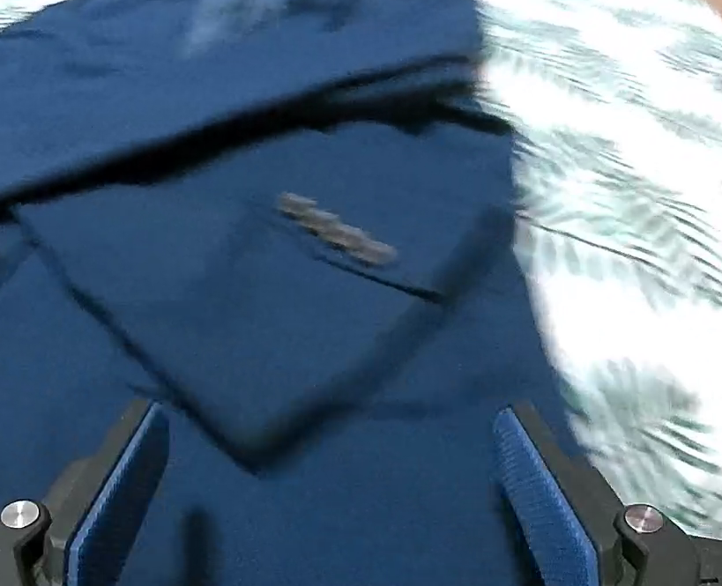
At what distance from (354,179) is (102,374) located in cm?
13.9

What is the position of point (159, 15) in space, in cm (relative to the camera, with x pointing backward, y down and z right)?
(-42.8, -25.5, -18.4)

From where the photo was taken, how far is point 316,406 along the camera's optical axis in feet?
0.509

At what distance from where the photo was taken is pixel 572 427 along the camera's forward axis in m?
0.162

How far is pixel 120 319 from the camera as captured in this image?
173 mm

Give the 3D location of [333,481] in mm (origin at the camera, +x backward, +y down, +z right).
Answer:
(-141, 51, -7)

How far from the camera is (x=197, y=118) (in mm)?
247

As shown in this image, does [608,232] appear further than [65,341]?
Yes

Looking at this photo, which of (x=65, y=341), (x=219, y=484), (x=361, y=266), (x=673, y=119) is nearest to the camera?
(x=219, y=484)

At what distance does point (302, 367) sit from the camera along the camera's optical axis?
0.539ft

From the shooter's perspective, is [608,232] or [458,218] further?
[608,232]

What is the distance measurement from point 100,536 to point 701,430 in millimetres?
185

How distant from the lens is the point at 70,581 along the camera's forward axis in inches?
2.36

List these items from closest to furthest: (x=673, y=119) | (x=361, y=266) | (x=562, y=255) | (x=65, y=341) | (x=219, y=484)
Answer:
(x=219, y=484)
(x=65, y=341)
(x=361, y=266)
(x=562, y=255)
(x=673, y=119)

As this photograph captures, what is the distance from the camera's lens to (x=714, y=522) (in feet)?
0.447

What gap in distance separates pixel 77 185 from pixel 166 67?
6.31 inches

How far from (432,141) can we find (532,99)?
11.9 centimetres

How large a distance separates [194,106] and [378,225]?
0.123m

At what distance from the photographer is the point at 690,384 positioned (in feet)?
0.580

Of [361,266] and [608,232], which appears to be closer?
[361,266]

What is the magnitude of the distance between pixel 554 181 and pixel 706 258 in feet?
0.302

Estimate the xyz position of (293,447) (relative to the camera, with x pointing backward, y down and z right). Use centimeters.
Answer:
(-14.8, 4.3, -1.9)

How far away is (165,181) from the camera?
0.781 feet
